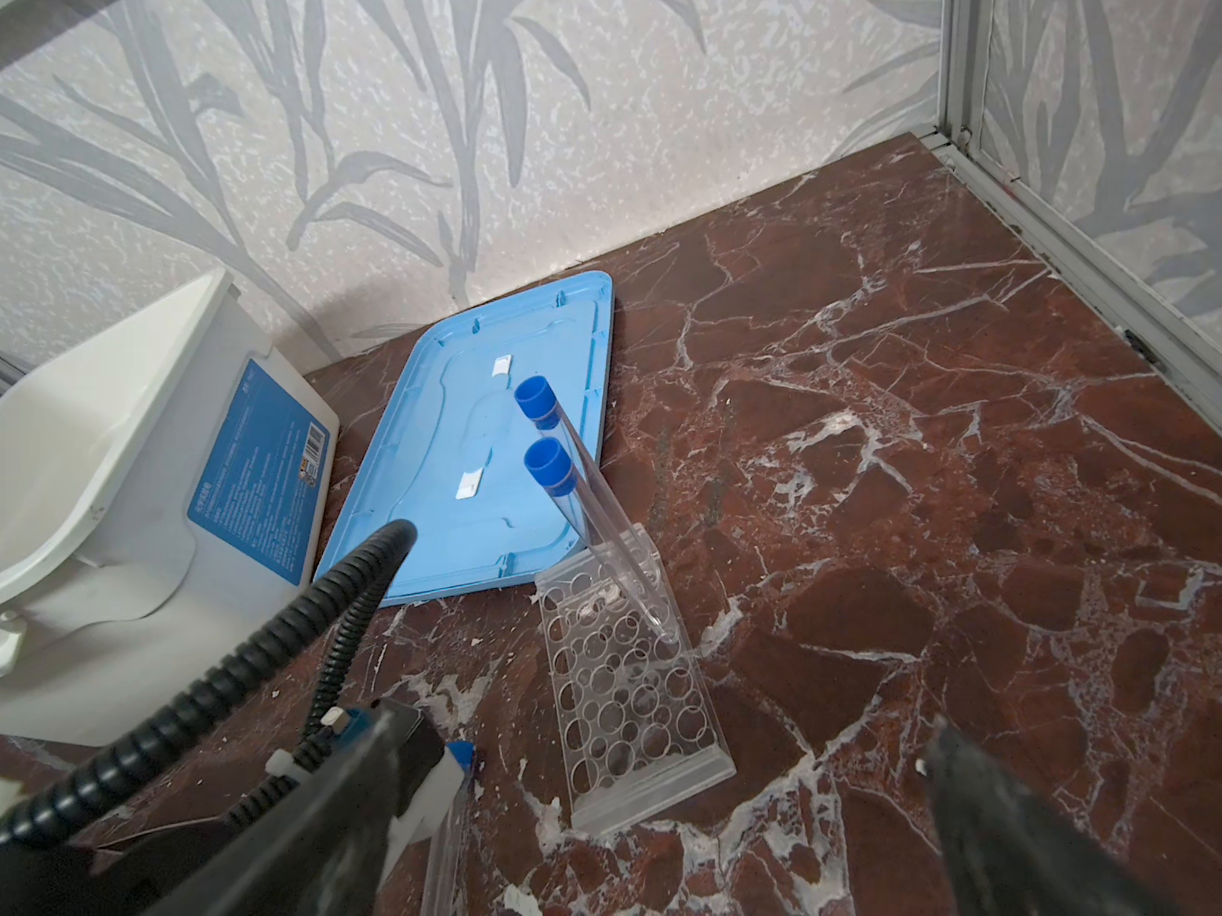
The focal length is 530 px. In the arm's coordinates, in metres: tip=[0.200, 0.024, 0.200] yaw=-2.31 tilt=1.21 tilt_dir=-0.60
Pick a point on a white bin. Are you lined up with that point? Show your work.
White bin: pixel (122, 509)
Spot straight below the gripper: (803, 862)
Offset right in the image: about -0.348 m
Offset up in the image: about 0.162 m
Image right, in the arm's axes = (cos(yaw), sin(yaw)) = (cos(-2.31), sin(-2.31)) = (-0.674, -0.739)
Image up, in the arm's axes = (-sin(yaw), cos(yaw)) = (0.739, -0.674)
Move = offset right * image right + offset up * image up = -0.348 * (-0.674, -0.739) + 0.162 * (0.739, -0.674) = (0.354, 0.148) m
Target = tip + move = (0.200, 0.024) + (0.354, 0.148) = (0.554, 0.172) m
Length of the move = sqrt(0.354^2 + 0.148^2) = 0.384 m
Lined up (within 0.02 m)? 0.384 >= 0.02, so no
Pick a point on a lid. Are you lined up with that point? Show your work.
Lid: pixel (441, 473)
Spot straight below the gripper: (803, 862)
Offset right in the image: about -0.265 m
Offset up in the image: about 0.273 m
Image right, in the arm's axes = (cos(yaw), sin(yaw)) = (cos(-2.31), sin(-2.31)) = (-0.674, -0.739)
Image up, in the arm's axes = (-sin(yaw), cos(yaw)) = (0.739, -0.674)
Move = offset right * image right + offset up * image up = -0.265 * (-0.674, -0.739) + 0.273 * (0.739, -0.674) = (0.380, 0.012) m
Target = tip + move = (0.200, 0.024) + (0.380, 0.012) = (0.580, 0.036) m
Length of the move = sqrt(0.380^2 + 0.012^2) = 0.380 m
Lined up (within 0.02 m)? 0.380 >= 0.02, so no
